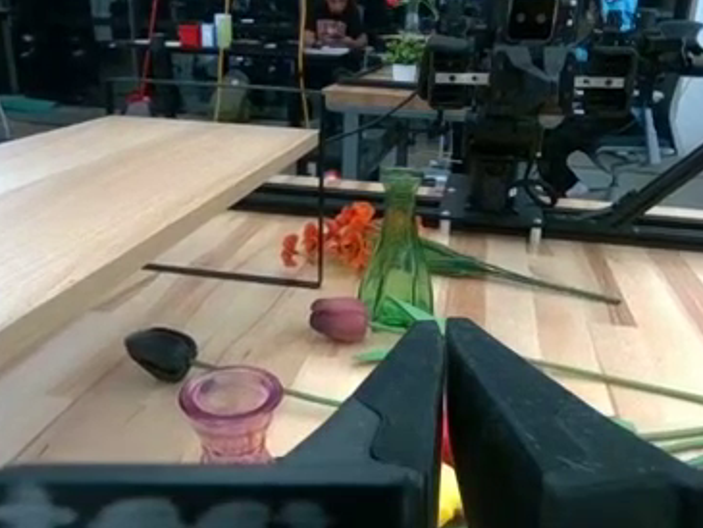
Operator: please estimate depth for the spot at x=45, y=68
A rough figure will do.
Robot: 4522 millimetres
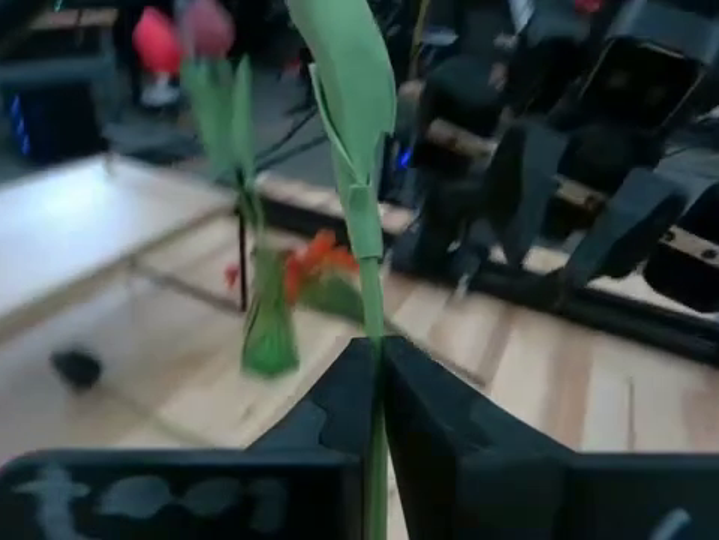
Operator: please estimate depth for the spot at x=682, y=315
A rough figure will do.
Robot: 631 millimetres
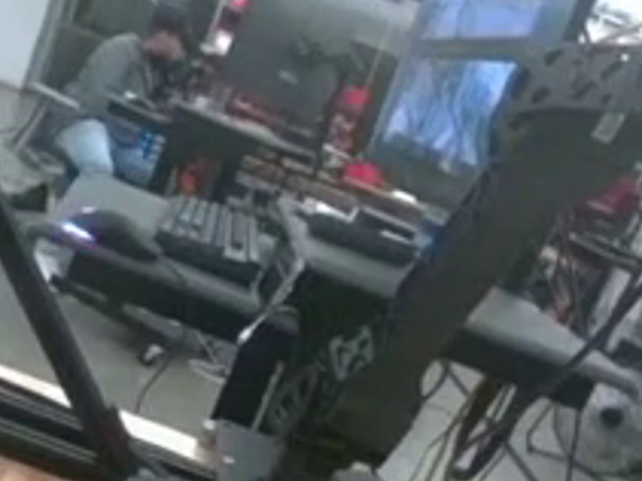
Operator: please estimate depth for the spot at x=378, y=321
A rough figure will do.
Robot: 696 millimetres
